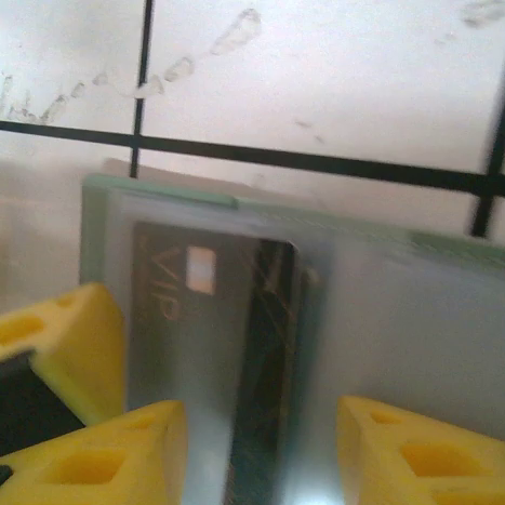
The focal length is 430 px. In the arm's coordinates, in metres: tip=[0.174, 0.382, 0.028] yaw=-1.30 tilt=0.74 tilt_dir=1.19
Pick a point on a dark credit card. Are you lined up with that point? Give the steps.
Dark credit card: at (213, 318)
Going straight down, the gripper lands at: (284, 407)
Gap right in the picture ≈ -0.019 m
Gap up in the picture ≈ 0.020 m
Picture right, in the arm's axes = (cos(yaw), sin(yaw)) = (cos(-1.30), sin(-1.30)) = (0.267, -0.964)
Picture up, in the arm's axes = (-sin(yaw), cos(yaw)) = (0.964, 0.267)
Move = gap right × picture right + gap up × picture up = -0.019 × (0.267, -0.964) + 0.020 × (0.964, 0.267) = (0.014, 0.024) m
New position = tip + move = (0.174, 0.382) + (0.014, 0.024) = (0.188, 0.406) m
Distance to move = √(0.014² + 0.024²) = 0.028 m
Lined up (within 0.02 m)? 0.028 ≥ 0.02, so no
